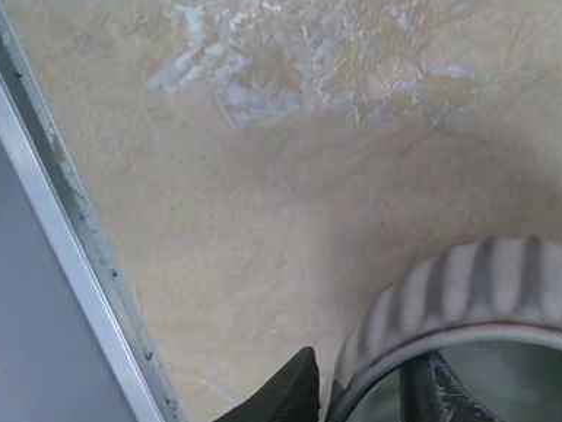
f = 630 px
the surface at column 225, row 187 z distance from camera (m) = 0.195
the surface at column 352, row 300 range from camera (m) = 0.199
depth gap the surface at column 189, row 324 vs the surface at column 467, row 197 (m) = 0.033
